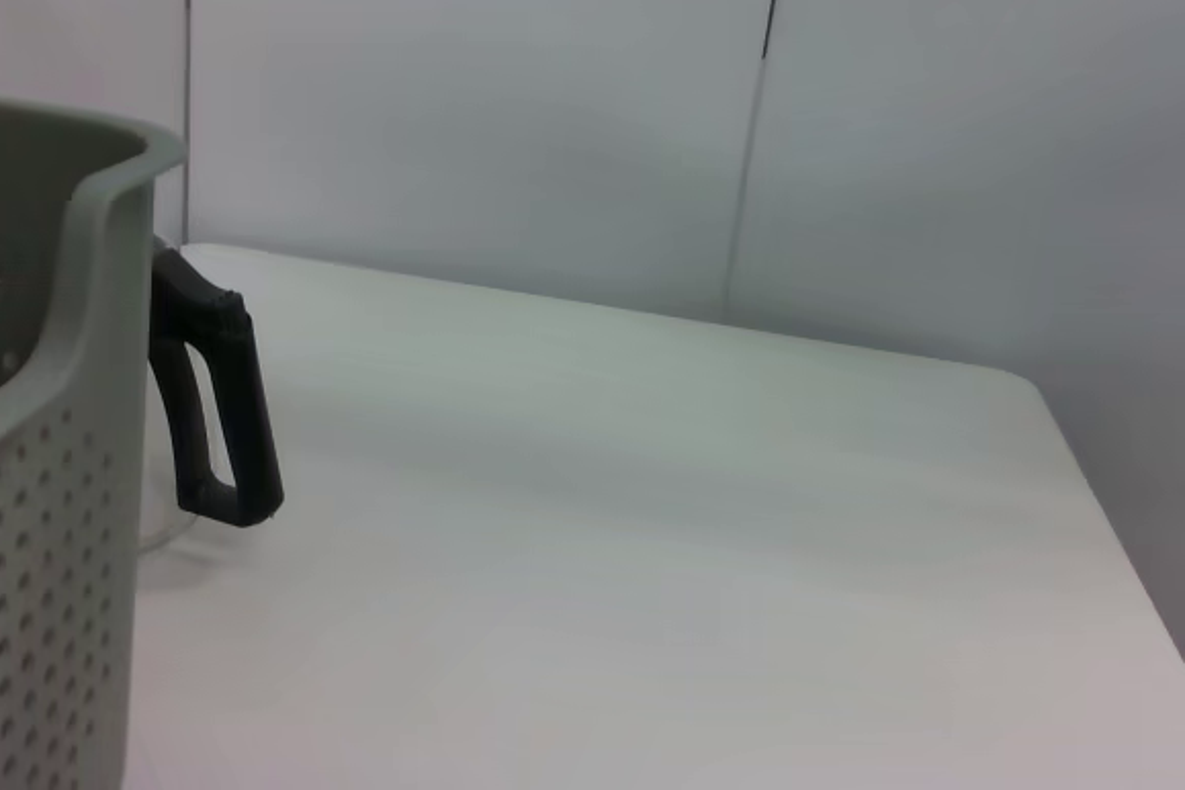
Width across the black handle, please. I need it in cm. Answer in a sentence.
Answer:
The real width of the black handle is roughly 3.9 cm.
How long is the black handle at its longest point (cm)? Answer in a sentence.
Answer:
Based on the photo, the length of the black handle is estimated at 10.3 cm.
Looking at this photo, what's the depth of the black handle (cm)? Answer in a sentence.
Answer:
By my estimate, the black handle is 45.5 cm from the camera.
